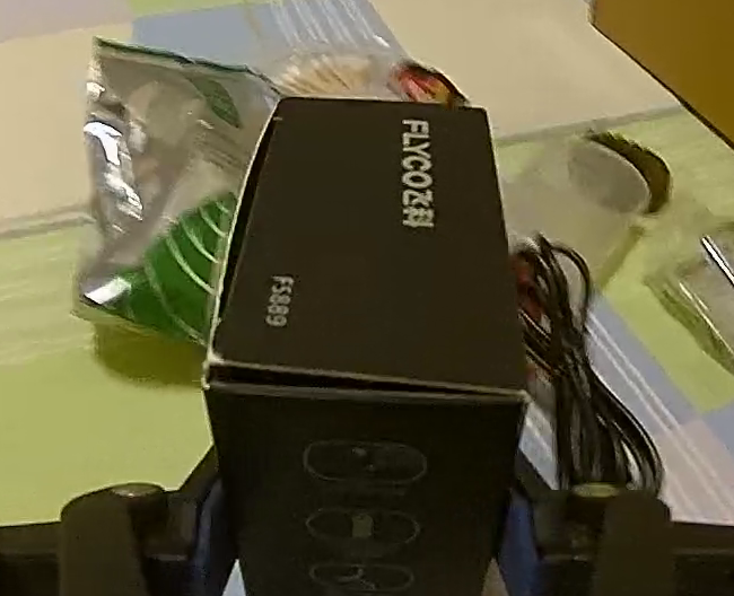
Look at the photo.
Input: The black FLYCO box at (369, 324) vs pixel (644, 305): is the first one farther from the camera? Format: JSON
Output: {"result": false}
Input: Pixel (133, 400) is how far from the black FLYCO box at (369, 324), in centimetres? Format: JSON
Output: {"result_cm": 18.2}
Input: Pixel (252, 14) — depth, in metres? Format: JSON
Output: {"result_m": 0.476}
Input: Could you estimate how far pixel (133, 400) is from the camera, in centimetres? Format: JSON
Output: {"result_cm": 27.3}
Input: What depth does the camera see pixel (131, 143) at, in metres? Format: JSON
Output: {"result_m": 0.336}
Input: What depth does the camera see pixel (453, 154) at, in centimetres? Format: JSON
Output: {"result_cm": 14.1}
